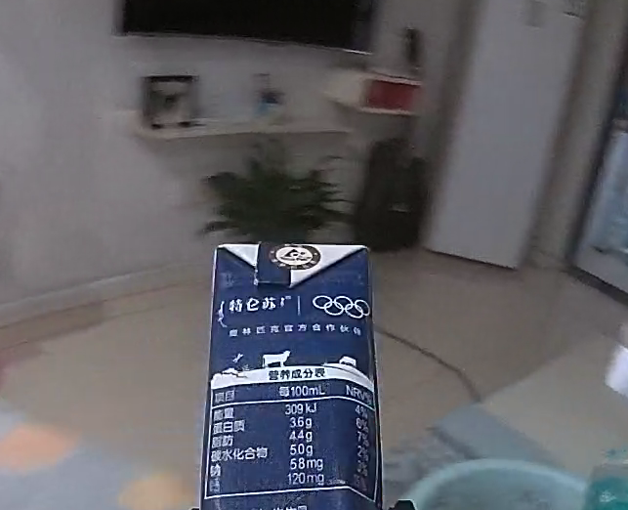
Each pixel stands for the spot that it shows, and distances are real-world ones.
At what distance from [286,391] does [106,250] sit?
1.955m

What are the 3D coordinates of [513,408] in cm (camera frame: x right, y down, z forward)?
(38.3, 28.2, 108.0)

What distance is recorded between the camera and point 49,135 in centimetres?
166.6

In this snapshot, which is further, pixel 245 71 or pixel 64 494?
pixel 245 71

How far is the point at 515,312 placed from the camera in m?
2.468

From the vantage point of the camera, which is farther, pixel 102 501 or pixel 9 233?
pixel 9 233

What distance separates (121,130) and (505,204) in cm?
175.9

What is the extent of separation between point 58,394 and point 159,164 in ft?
2.760

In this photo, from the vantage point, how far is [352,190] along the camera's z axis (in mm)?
2657

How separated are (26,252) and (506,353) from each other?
5.553 ft

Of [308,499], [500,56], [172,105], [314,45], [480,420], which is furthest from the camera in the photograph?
[500,56]

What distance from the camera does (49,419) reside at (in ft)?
4.597

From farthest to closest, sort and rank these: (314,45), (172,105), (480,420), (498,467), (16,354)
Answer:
(314,45)
(172,105)
(16,354)
(480,420)
(498,467)

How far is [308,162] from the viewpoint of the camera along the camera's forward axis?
2431 mm

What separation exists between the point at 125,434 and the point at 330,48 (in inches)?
61.58

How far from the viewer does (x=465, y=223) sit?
9.175 ft

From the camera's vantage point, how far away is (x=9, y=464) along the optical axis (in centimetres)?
31.0

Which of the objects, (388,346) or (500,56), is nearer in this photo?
(388,346)

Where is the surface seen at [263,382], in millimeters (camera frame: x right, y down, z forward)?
(-10, 25, 118)

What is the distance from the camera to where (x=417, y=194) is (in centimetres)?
282.7

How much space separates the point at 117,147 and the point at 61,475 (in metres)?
1.671

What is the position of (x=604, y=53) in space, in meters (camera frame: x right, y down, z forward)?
(1.448, -1.089, 2.708)

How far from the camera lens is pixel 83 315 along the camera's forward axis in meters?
1.882
